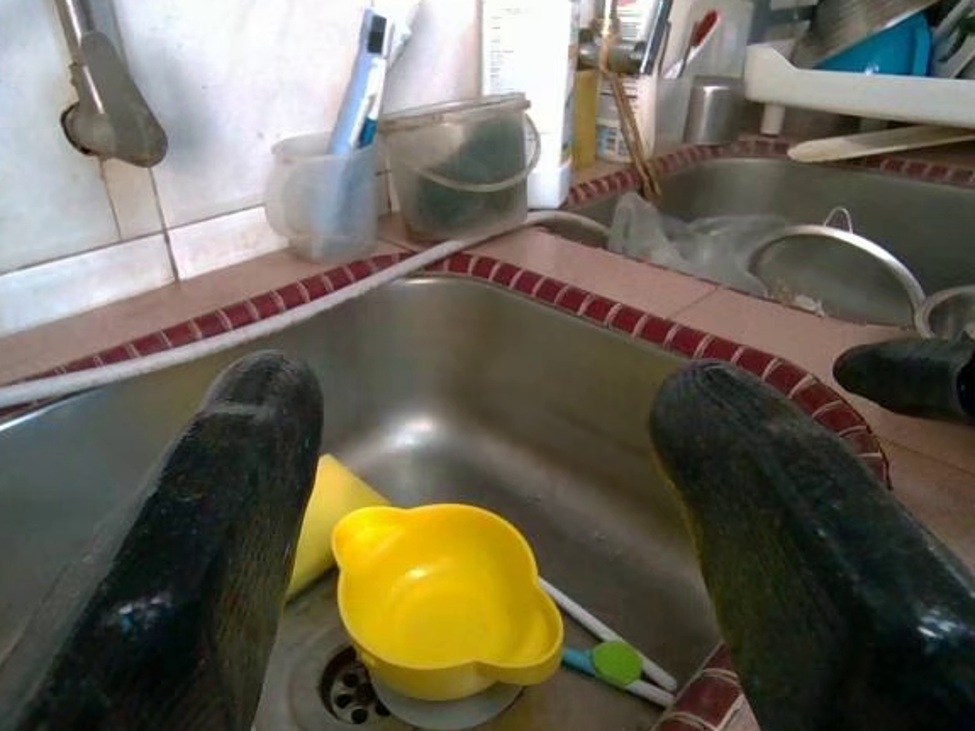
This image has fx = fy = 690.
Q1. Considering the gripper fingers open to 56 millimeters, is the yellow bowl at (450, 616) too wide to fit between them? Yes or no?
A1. Yes

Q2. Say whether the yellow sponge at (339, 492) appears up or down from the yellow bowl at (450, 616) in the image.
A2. Up

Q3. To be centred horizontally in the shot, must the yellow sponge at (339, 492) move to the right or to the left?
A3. Right

